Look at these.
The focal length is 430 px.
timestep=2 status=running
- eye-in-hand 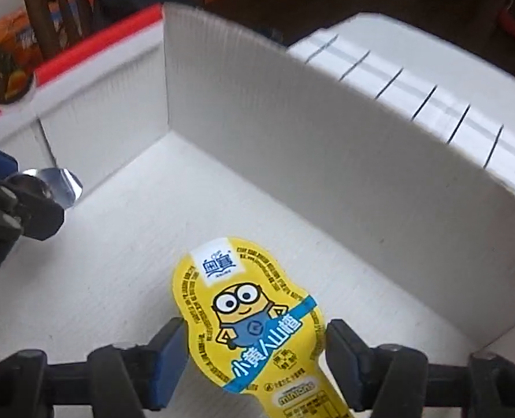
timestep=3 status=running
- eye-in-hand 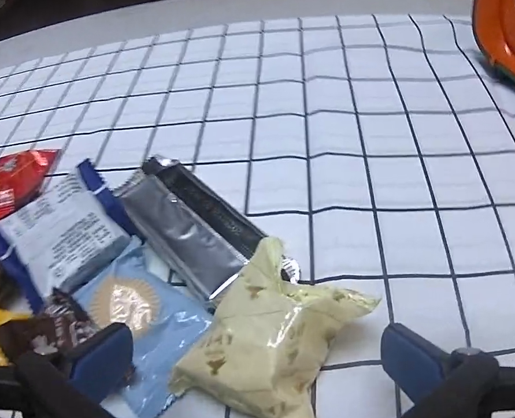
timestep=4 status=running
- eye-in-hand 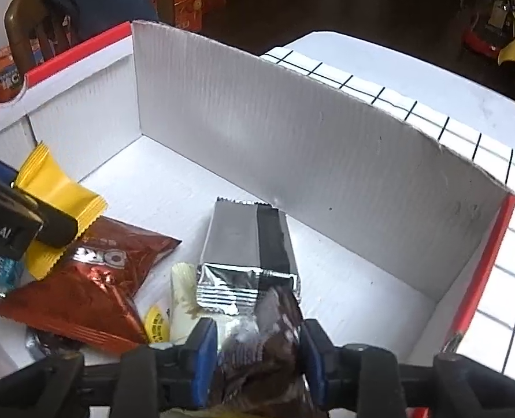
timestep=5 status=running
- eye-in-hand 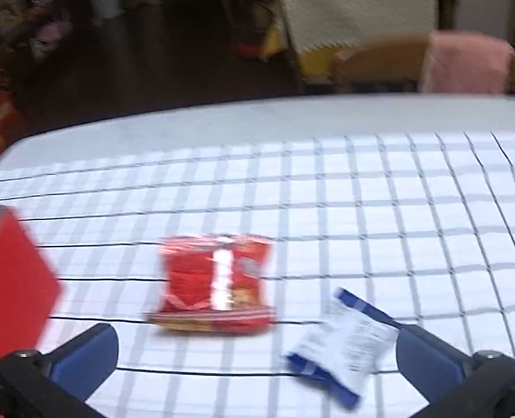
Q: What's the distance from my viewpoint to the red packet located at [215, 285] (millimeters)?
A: 328 mm
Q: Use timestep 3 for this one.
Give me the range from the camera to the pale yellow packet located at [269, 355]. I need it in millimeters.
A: 153 mm
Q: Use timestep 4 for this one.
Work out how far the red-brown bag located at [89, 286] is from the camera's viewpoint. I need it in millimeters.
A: 199 mm
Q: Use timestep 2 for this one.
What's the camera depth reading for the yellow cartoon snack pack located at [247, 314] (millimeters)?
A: 154 mm
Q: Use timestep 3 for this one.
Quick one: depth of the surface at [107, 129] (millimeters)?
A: 326 mm
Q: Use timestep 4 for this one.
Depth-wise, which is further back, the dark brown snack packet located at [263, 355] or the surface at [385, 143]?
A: the surface at [385, 143]
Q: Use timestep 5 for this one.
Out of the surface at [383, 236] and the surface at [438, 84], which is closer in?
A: the surface at [383, 236]
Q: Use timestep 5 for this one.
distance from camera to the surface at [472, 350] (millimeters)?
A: 286 mm
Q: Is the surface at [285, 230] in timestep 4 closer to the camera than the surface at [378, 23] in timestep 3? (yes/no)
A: yes
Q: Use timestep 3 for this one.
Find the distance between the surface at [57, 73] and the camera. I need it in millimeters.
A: 413 mm
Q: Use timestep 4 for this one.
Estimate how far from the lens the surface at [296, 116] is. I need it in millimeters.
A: 254 mm
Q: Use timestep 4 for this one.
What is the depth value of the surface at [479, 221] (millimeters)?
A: 206 mm
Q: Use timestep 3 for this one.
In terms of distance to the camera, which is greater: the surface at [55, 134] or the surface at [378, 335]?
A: the surface at [55, 134]
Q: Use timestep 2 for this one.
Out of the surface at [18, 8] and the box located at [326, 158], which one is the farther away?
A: the surface at [18, 8]
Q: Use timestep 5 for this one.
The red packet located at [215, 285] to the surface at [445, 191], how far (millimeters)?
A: 260 mm
